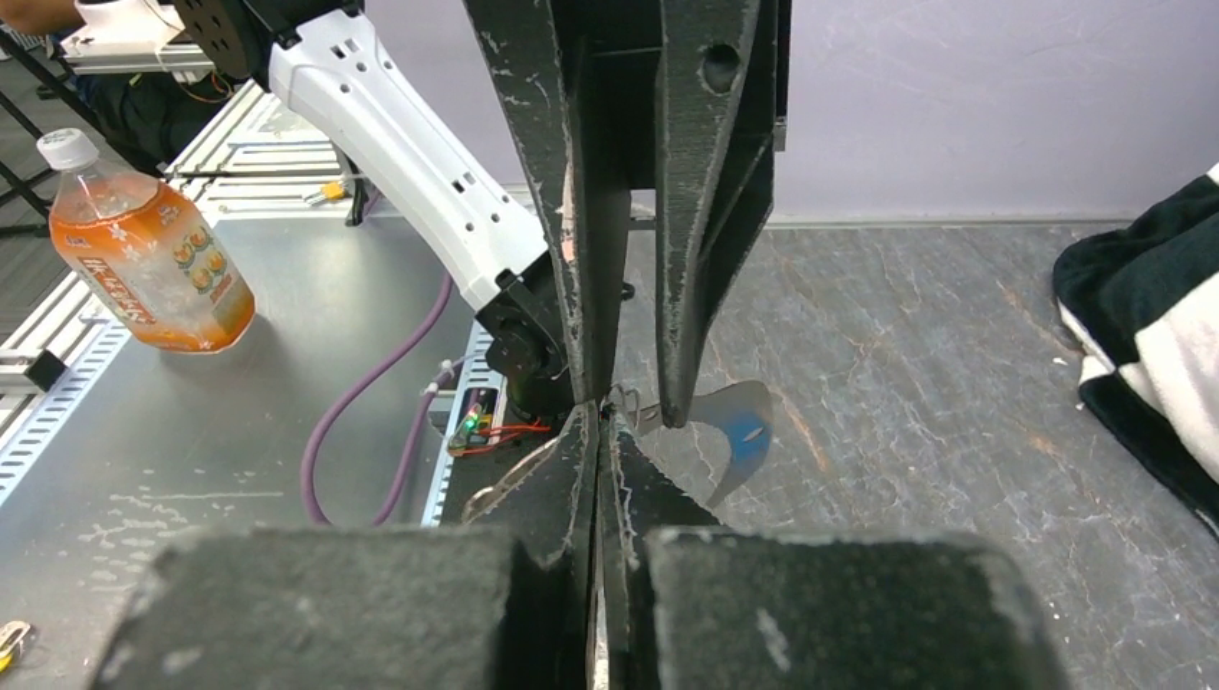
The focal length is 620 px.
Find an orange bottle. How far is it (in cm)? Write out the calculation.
Pixel: (132, 237)
Opposite edges: (90, 284), (184, 197)
Size in pixels = sqrt((184 - 90)**2 + (284 - 197)**2) = 128 px
Real size ~ 10.2 cm
Depth = focal length * real size / size in pixels = 620 * 10.2 / 128 = 49.4 cm
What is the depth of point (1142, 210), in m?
0.71
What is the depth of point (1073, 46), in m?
0.58
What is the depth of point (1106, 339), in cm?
49.5
